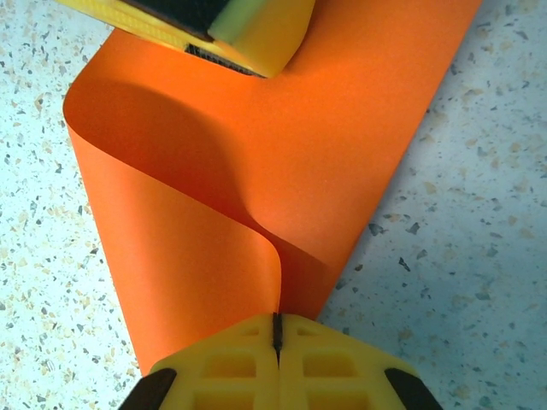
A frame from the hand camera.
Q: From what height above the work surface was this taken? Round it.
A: 10 centimetres
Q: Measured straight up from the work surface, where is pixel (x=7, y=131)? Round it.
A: 0 centimetres
